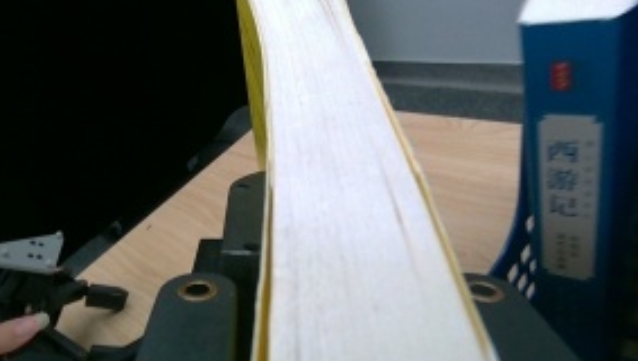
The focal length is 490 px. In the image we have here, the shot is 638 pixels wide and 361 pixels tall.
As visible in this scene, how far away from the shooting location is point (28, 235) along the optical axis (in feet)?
4.440

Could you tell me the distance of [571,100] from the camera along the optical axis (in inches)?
6.81

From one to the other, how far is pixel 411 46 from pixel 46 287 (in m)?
1.585

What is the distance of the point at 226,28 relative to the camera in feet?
5.551

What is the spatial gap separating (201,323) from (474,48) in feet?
5.698

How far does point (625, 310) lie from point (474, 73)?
1524mm

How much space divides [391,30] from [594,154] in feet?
5.499

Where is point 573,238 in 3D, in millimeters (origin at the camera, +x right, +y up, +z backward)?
(103, -23, -210)

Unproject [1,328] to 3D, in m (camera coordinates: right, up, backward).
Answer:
(-0.250, -0.116, -0.359)

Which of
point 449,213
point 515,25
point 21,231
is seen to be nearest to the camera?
point 449,213

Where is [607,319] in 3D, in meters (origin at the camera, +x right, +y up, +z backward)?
(0.131, -0.064, -0.239)

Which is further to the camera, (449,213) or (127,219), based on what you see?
(127,219)

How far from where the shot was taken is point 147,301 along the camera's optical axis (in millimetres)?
496

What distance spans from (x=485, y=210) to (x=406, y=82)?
1.500m

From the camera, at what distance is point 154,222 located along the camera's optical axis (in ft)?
2.007

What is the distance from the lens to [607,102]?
0.168 m

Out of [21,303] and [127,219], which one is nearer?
[21,303]

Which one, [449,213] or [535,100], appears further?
[449,213]

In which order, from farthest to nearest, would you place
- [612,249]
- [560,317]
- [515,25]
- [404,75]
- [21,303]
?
[404,75], [515,25], [21,303], [560,317], [612,249]

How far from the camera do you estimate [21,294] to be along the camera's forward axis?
382 mm

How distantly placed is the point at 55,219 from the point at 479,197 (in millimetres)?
1344

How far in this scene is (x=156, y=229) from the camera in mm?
598

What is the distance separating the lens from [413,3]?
165.2cm
